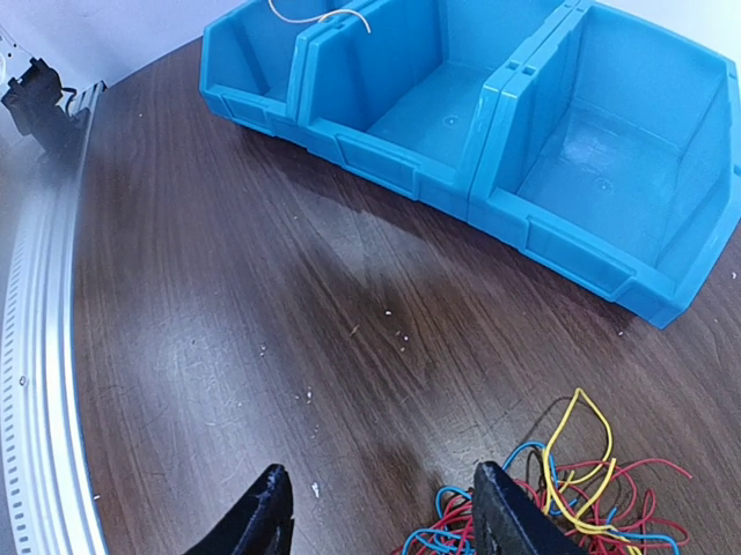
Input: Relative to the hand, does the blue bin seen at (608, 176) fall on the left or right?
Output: Right.
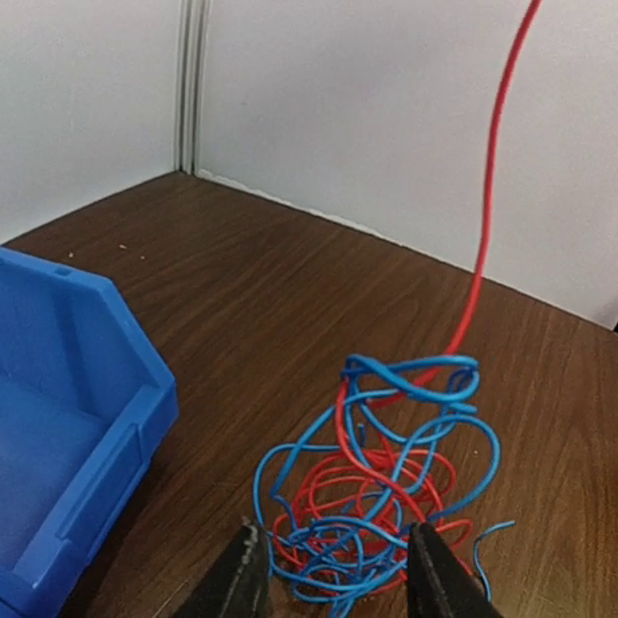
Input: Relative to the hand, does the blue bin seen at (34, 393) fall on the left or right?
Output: Left.
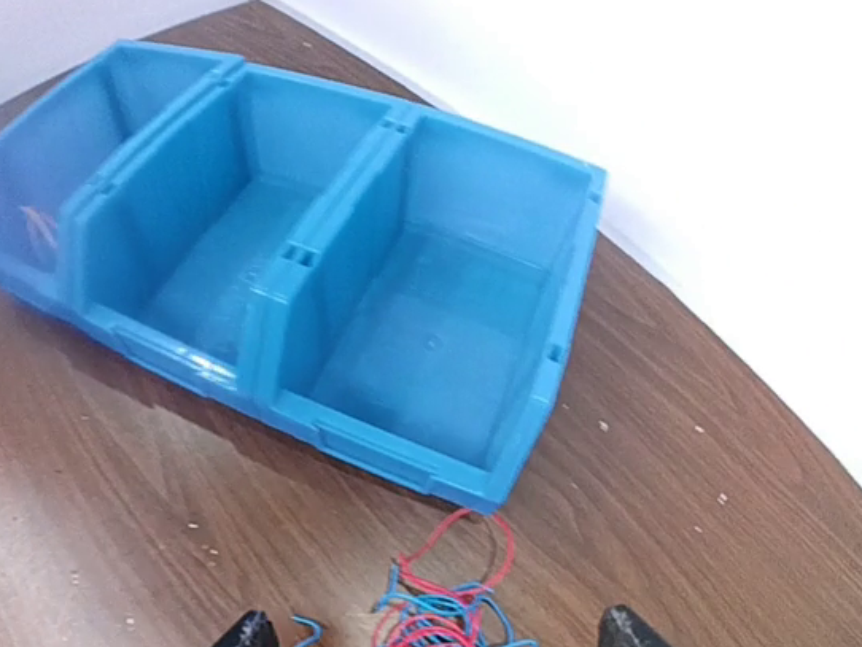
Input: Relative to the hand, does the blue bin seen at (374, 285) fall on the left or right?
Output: Left.
